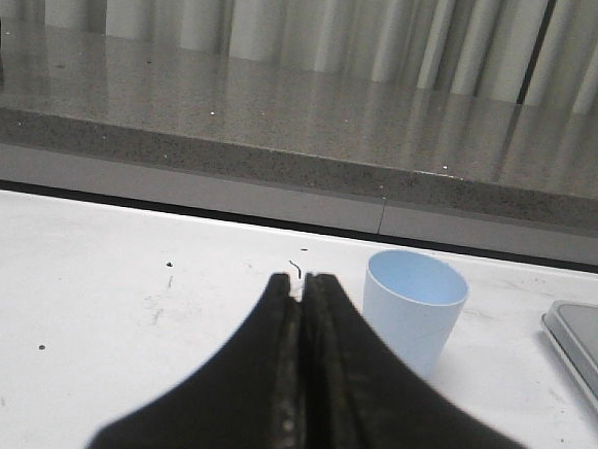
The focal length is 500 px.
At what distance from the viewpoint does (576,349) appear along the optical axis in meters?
0.412

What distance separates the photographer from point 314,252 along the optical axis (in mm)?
559

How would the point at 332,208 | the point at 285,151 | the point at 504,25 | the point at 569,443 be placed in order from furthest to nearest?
the point at 504,25 → the point at 332,208 → the point at 285,151 → the point at 569,443

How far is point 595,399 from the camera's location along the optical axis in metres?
0.381

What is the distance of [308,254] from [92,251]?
8.57 inches

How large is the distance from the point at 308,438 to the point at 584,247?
630mm

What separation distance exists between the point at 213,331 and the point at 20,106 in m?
0.350

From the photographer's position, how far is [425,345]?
36.7 cm

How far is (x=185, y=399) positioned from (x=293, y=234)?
20.62 inches

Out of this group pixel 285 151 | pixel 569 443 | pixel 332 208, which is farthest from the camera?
pixel 332 208

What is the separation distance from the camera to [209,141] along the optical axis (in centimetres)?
55.8

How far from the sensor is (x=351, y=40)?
1146 mm

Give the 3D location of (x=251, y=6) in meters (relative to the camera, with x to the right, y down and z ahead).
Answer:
(-0.103, -0.473, 1.077)

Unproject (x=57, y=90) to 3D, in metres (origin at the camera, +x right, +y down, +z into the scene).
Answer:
(-0.306, -0.171, 0.641)

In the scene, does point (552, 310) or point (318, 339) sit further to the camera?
point (552, 310)

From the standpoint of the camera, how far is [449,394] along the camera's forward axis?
0.393 m

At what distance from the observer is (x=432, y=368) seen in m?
0.418

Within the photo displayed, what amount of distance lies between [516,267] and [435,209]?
120mm

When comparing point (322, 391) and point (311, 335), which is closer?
point (322, 391)

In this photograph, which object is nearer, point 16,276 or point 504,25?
point 16,276

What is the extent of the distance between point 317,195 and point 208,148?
5.33 inches

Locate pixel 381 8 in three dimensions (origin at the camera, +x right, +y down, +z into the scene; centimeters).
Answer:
(18.2, -47.6, 109.0)

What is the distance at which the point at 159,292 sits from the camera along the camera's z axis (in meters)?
0.451
